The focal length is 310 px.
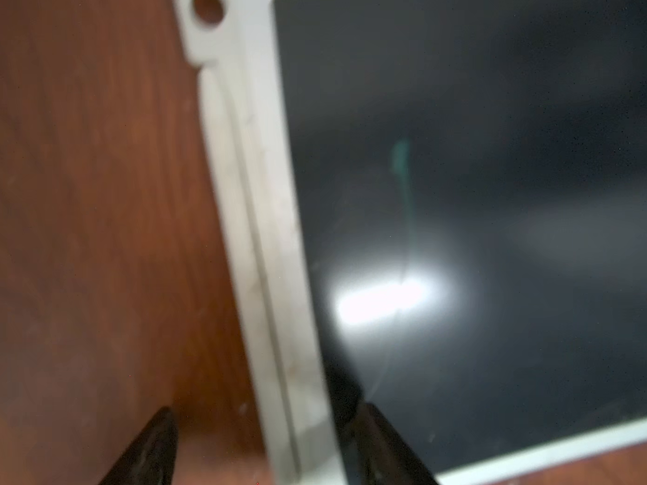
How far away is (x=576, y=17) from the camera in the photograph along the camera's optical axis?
95 mm

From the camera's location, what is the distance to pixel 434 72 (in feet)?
0.292

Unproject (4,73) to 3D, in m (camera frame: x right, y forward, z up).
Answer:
(-0.079, 0.065, 0.040)

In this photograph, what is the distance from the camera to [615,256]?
0.372ft

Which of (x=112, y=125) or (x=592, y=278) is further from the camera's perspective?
(x=592, y=278)

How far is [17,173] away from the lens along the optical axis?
6.9cm

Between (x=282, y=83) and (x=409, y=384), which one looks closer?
(x=282, y=83)

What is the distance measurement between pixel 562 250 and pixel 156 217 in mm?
120

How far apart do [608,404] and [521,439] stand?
0.031 meters

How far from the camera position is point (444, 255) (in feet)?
0.328

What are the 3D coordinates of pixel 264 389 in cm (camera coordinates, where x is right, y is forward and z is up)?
(-1.9, 9.5, -4.2)

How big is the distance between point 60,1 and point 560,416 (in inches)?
7.38

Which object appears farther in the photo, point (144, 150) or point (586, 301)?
point (586, 301)

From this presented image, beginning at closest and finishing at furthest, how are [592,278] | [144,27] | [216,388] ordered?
1. [144,27]
2. [216,388]
3. [592,278]

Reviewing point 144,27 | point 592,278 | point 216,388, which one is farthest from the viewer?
point 592,278

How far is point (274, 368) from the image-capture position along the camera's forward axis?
0.310ft

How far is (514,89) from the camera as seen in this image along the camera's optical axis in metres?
0.095

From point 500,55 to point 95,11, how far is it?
0.343 ft

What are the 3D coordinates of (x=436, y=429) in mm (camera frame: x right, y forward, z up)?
(35, 111, -57)

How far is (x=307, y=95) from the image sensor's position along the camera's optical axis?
0.269 ft

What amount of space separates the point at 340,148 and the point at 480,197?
0.043 metres

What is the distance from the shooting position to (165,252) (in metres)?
0.082

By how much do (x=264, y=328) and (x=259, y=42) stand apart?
7.3cm
